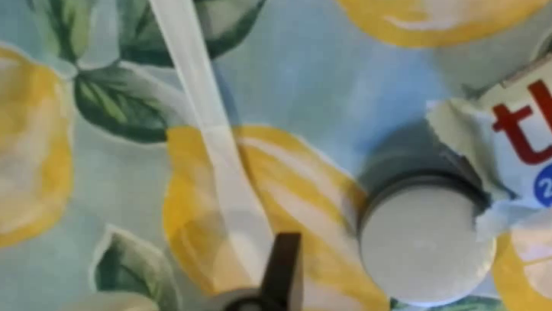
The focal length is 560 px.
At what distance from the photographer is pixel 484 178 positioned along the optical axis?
0.148 m

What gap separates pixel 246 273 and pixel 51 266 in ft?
0.229

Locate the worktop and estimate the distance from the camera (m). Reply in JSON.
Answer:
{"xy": [348, 78], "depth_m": 0.165}

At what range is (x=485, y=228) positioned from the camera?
15.8 cm

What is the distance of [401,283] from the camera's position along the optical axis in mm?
176

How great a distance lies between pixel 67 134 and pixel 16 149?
0.019 m

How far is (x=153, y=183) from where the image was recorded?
0.622 feet

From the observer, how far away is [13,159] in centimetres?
19.6

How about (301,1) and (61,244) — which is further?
(61,244)

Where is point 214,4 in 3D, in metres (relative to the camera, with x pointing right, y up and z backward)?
(-0.017, 0.043, -0.166)

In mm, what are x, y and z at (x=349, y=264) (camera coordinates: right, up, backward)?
(25, -37, -186)

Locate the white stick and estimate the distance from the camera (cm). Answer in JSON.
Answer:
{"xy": [195, 64], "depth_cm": 17.3}

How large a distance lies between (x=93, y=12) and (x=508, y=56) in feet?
0.395

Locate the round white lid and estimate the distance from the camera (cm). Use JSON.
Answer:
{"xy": [427, 243], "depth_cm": 17.0}

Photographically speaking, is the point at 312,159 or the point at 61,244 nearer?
the point at 312,159

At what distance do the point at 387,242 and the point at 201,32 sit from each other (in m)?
0.085

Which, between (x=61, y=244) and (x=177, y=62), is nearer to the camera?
(x=177, y=62)

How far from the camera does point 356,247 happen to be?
0.602ft

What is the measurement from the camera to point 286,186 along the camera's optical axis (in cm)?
18.1

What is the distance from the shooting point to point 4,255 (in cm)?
21.0
